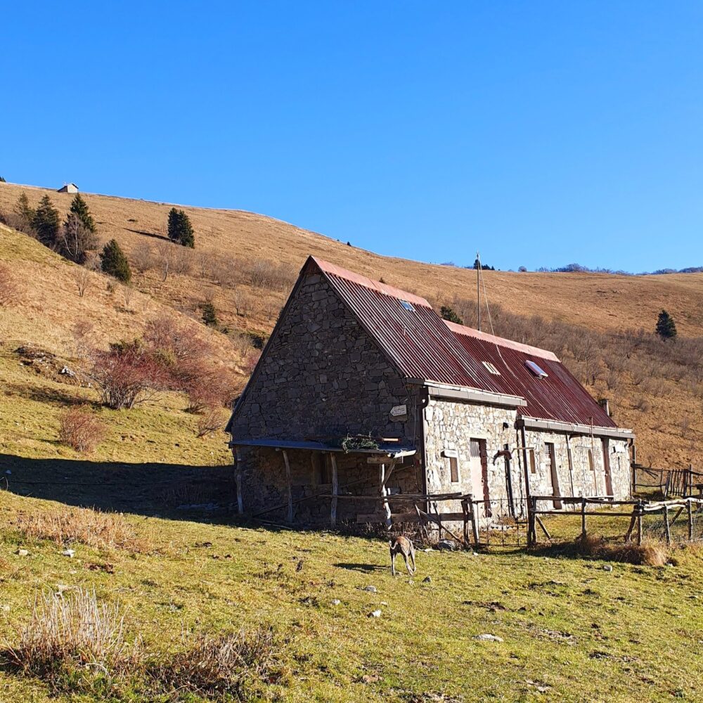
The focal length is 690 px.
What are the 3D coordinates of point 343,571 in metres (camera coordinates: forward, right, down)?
(12.34, -0.14, 3.95)

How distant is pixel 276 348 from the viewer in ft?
69.2

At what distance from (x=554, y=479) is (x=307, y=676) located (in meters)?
19.4

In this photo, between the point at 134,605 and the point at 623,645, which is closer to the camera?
the point at 134,605

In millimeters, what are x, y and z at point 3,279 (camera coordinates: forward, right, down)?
(42938, -21686, -4495)

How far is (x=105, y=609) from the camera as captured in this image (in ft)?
22.3

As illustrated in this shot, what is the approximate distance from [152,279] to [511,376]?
48800mm

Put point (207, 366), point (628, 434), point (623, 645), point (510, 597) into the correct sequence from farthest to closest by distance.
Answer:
point (207, 366)
point (628, 434)
point (510, 597)
point (623, 645)

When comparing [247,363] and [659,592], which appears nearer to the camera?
[659,592]

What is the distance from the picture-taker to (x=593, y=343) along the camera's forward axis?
7450 centimetres

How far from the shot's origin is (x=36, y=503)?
1545 centimetres

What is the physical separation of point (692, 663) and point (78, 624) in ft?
25.2

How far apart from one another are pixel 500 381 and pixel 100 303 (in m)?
35.3

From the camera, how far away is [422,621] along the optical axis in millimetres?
9469

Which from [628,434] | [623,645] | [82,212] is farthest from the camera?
[82,212]

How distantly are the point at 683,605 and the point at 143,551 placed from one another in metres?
9.28

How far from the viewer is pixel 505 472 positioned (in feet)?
69.5

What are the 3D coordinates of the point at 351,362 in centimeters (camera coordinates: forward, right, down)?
(1938, -1, 31)

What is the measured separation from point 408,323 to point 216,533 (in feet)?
32.0

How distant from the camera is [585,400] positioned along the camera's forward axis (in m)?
31.4

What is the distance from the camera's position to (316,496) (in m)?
18.9

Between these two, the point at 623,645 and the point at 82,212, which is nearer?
the point at 623,645

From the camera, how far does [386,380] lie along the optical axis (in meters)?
18.6
